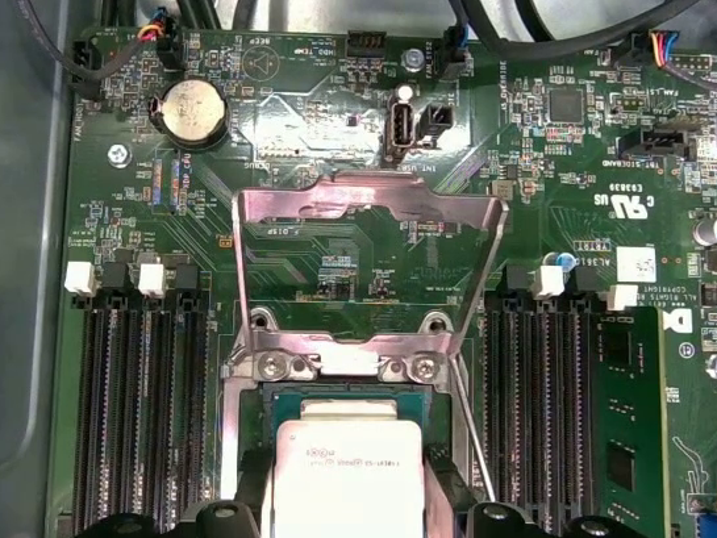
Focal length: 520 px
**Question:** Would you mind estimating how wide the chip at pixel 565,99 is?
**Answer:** 11mm.

